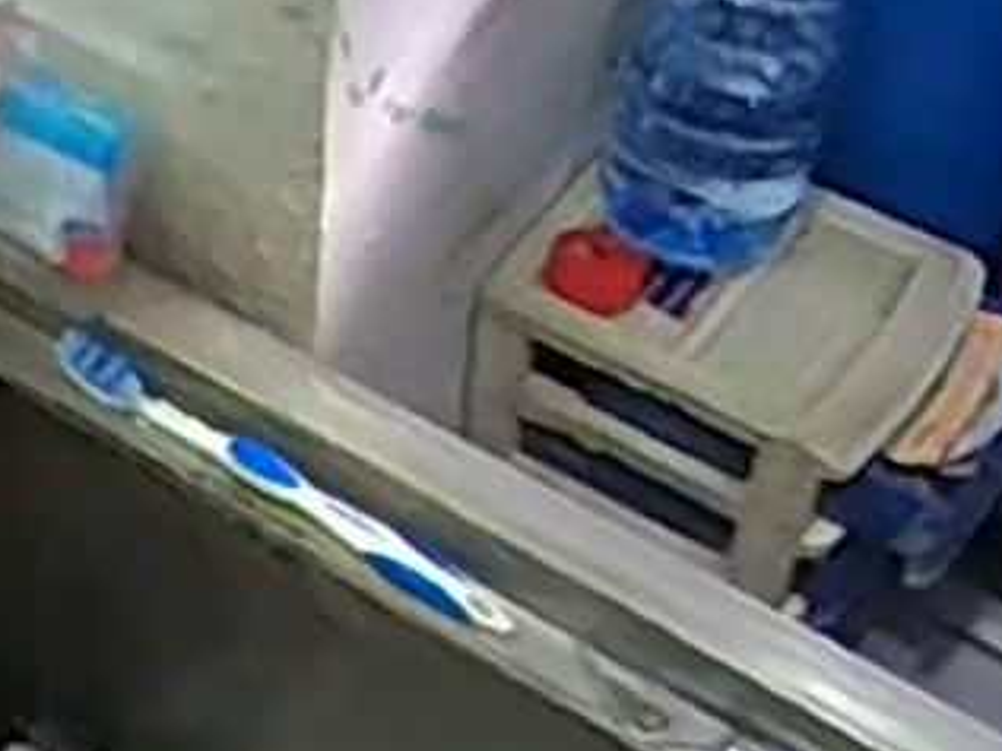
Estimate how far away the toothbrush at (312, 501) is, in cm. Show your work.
Opposite edges: (53, 341), (501, 635)
Actual size across the line of sight: about 17.6 cm
Apparent size = sqrt((501 - 53)^2 + (635 - 341)^2) = 536 px
Focal length: about 2230 px
Distance = focal length * actual size / apparent size = 2230 * 17.6 / 536 = 73.2 cm
